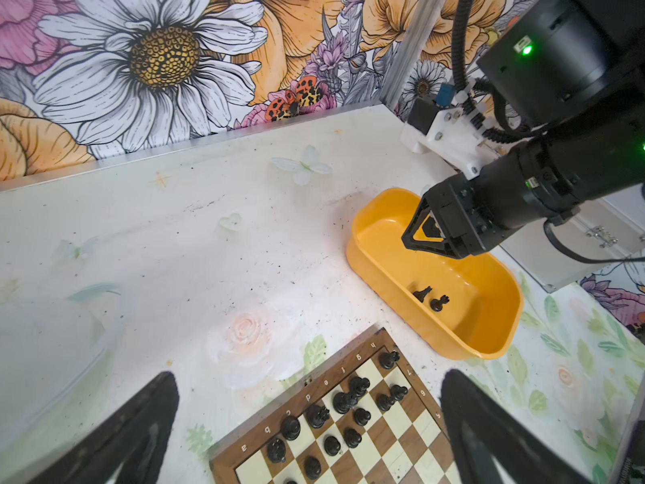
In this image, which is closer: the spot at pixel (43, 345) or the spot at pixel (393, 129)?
spot at pixel (43, 345)

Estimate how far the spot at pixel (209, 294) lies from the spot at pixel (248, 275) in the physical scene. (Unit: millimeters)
55

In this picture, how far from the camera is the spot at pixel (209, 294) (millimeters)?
354

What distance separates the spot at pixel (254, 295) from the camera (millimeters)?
369

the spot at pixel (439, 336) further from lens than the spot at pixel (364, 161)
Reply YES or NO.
NO

